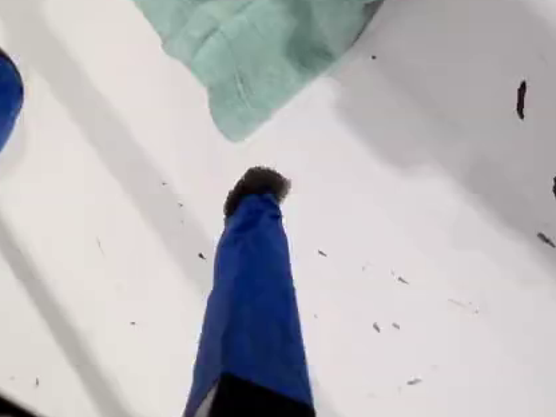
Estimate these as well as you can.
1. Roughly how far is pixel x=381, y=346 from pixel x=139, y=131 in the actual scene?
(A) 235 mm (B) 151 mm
B
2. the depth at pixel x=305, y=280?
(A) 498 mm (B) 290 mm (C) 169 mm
B
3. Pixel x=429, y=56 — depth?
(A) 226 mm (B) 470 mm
A
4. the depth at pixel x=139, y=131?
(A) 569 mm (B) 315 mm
B
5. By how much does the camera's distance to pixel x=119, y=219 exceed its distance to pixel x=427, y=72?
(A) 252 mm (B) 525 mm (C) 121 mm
C
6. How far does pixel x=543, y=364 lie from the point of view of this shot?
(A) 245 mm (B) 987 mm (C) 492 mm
A
